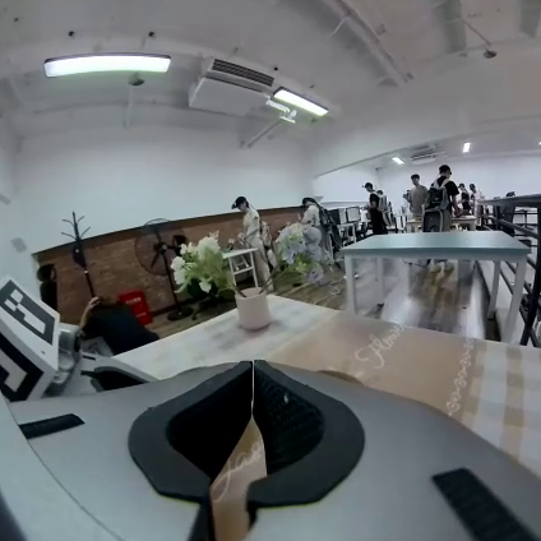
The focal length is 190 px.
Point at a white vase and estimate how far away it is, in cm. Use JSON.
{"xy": [253, 305], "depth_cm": 47.2}
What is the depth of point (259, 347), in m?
0.404
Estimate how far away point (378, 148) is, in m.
2.976
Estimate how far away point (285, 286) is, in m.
3.118
